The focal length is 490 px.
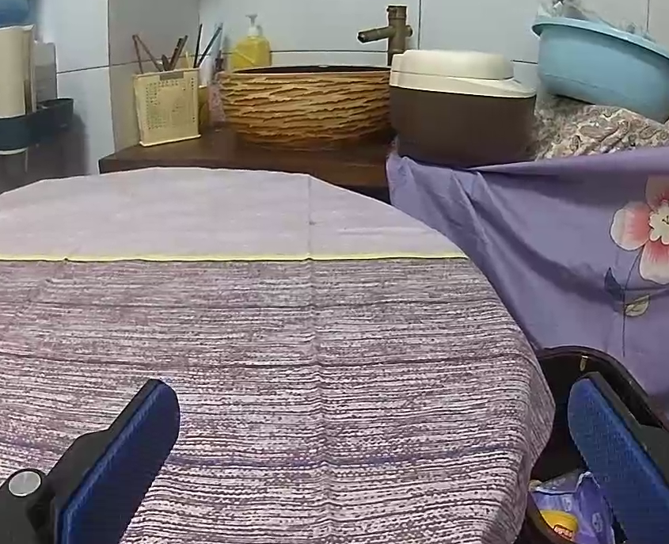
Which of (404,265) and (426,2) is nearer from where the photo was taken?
(404,265)

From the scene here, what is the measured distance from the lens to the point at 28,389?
0.882ft

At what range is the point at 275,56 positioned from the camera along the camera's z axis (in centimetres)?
116.6

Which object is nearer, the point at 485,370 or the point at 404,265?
the point at 485,370

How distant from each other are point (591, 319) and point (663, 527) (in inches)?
26.83

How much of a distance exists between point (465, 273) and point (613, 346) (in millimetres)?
378

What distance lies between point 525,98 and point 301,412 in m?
0.634

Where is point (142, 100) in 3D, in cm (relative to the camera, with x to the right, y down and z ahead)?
(-40.8, -35.1, 91.9)

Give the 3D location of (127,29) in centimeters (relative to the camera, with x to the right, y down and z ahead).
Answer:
(-45.3, -50.6, 88.0)

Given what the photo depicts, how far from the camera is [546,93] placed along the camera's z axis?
854mm

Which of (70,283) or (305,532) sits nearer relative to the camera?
(305,532)

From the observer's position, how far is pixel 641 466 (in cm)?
7.1

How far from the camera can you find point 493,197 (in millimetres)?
708

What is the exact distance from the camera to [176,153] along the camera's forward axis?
0.878 metres

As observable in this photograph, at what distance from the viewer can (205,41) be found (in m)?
1.177

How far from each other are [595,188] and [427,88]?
29.4 cm

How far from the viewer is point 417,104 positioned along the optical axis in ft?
2.335

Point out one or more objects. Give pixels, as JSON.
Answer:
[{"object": "bin", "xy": [558, 424]}]
